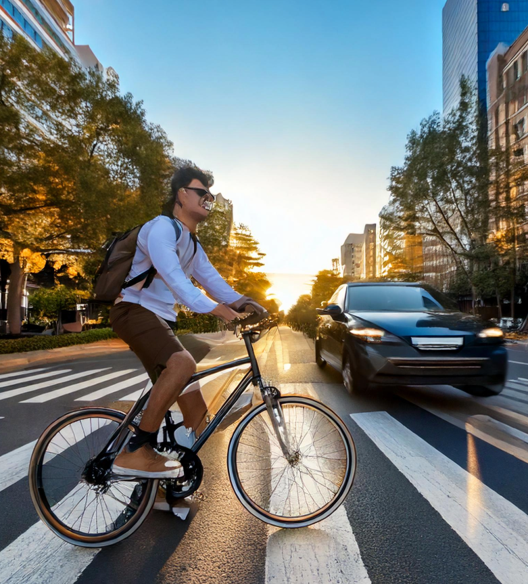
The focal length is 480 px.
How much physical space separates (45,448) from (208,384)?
1.12m

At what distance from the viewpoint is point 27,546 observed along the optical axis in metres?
2.59

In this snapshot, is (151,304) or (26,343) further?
(26,343)

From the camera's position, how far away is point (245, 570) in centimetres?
233

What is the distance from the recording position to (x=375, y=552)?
8.18ft

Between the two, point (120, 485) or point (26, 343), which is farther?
point (26, 343)

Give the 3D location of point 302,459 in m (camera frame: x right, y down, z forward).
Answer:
(0.22, 0.97, 2.79)

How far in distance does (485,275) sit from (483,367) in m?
30.4

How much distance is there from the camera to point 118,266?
2584 millimetres

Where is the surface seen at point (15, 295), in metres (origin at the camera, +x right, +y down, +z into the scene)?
(-10.06, 0.14, 19.64)

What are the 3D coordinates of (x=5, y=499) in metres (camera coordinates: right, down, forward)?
(-1.74, 1.40, 3.26)

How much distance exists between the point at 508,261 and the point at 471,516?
35554mm

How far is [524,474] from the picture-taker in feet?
11.9

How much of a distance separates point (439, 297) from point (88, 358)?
11899mm

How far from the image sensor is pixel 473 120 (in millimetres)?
34406

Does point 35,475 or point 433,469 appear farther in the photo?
point 433,469

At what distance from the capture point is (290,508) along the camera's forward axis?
2.74 meters

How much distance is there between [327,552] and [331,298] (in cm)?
681

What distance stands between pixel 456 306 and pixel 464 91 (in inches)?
1295

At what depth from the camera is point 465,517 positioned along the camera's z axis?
114 inches

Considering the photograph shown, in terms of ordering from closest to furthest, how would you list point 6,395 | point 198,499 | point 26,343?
point 198,499
point 6,395
point 26,343

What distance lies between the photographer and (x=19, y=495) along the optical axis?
336cm

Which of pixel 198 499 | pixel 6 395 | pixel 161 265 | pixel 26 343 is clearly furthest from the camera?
pixel 26 343
